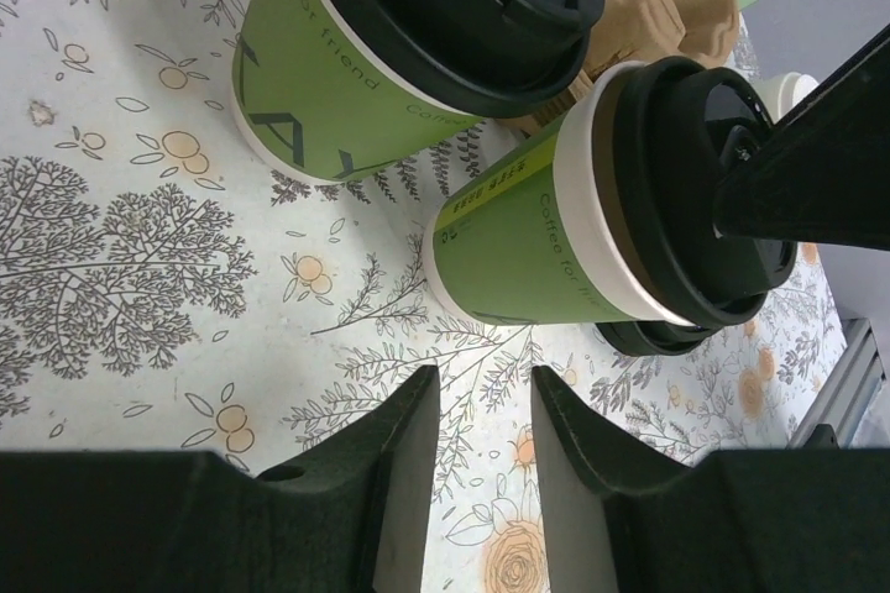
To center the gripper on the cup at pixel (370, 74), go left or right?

left

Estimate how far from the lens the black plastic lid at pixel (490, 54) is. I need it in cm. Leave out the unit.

12.2

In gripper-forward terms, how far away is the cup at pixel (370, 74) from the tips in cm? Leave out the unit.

4.4

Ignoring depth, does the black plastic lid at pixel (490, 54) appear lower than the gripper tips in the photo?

no

